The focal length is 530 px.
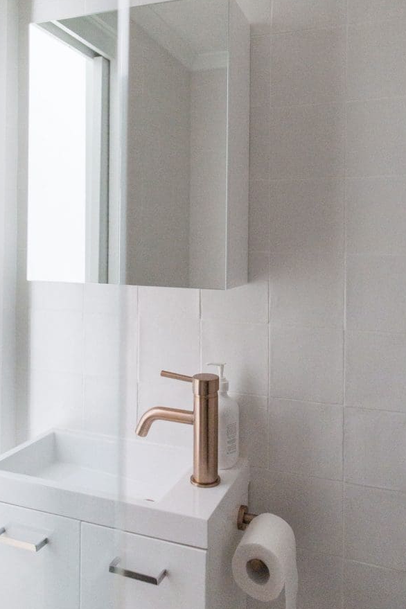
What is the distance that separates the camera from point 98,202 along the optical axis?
478mm

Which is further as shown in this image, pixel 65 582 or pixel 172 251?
pixel 172 251

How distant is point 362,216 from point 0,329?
3.00ft

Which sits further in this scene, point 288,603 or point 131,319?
point 131,319

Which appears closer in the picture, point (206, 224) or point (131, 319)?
point (206, 224)

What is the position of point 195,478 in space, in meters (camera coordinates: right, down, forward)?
(-0.02, 0.37, 1.10)

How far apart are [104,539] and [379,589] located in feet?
2.90

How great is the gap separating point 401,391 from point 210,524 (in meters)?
0.49

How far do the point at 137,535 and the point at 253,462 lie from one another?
0.37 m

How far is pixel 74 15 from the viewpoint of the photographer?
0.44 metres

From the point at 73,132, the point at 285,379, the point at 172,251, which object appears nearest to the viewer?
the point at 73,132

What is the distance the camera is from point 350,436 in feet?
3.79

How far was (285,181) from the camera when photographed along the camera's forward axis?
120cm

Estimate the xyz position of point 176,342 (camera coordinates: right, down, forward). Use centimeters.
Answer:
(-6, 9, 127)

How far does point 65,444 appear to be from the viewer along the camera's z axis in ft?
1.66

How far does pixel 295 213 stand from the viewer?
3.90 ft

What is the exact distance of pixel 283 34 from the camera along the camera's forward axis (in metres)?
1.19

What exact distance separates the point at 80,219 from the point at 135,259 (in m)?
0.19

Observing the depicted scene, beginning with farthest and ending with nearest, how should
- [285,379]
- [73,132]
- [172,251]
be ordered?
[285,379]
[172,251]
[73,132]

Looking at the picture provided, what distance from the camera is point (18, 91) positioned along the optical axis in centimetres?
42

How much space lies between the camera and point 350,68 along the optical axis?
1.14 m

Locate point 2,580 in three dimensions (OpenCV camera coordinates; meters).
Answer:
(-0.17, 0.24, 0.45)

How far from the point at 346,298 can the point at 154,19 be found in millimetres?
665
